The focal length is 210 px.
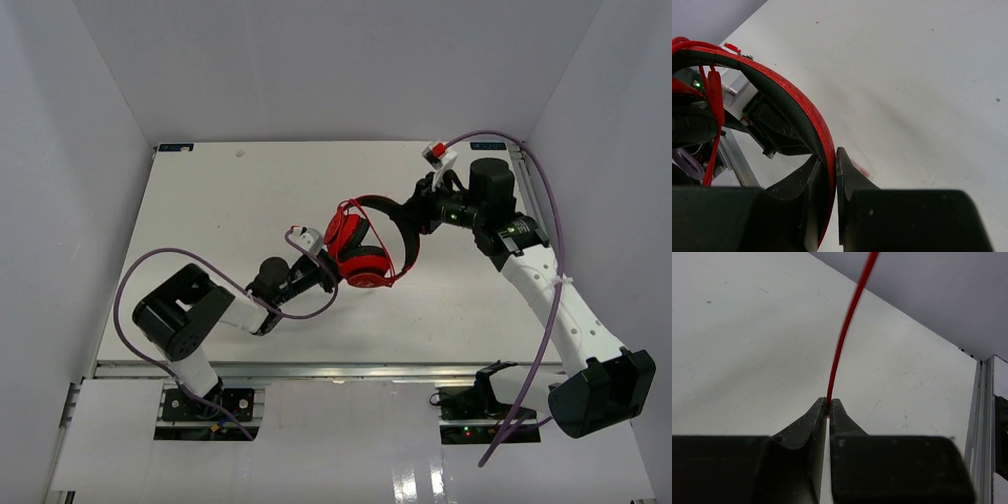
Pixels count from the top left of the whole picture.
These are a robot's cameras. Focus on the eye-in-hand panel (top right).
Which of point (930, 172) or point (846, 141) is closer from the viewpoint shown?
point (930, 172)

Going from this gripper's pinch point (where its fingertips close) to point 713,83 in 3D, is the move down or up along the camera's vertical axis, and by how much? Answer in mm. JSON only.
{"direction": "up", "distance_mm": 48}

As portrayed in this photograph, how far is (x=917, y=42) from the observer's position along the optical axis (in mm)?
464

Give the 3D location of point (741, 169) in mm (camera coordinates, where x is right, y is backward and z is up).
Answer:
(-242, -499, -99)

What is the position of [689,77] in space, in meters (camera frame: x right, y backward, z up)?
(-0.192, -0.258, 0.065)

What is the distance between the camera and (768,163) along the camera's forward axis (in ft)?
1.581

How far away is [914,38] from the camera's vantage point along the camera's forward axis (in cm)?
47.0

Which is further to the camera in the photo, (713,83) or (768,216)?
(713,83)

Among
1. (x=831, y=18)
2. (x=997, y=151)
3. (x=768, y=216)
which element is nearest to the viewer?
(x=768, y=216)

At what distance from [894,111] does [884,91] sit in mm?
55

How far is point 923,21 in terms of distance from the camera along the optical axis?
0.477 m

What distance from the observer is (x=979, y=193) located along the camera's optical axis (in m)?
0.340

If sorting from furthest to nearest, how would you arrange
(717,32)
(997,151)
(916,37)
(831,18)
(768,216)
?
(717,32)
(831,18)
(916,37)
(997,151)
(768,216)

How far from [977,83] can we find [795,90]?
1.350 feet

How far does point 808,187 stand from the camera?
0.261ft

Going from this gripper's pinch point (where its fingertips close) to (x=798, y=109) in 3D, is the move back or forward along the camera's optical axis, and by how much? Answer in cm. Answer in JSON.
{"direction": "back", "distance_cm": 3.7}

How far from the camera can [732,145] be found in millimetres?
533

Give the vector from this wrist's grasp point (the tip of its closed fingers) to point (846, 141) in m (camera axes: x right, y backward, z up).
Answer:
(0.020, -0.291, -0.010)

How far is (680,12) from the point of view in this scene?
600mm

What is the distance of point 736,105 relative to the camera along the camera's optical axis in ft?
0.832

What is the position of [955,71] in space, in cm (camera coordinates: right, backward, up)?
(23.6, -41.7, 11.7)

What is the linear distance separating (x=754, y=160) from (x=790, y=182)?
0.454 metres

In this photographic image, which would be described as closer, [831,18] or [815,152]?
[815,152]

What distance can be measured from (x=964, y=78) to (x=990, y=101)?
0.211ft

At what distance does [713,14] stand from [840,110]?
1.805 ft

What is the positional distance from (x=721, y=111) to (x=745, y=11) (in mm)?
705

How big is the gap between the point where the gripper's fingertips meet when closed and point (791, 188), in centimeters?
7.3
